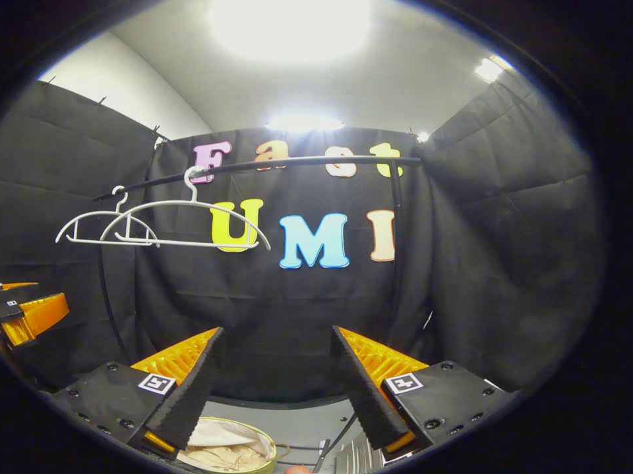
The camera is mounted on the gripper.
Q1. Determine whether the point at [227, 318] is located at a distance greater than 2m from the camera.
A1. no

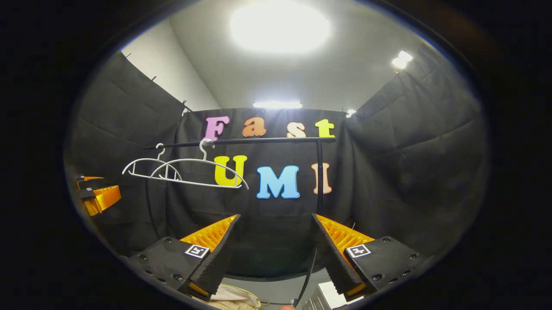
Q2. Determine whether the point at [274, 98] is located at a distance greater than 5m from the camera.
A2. no

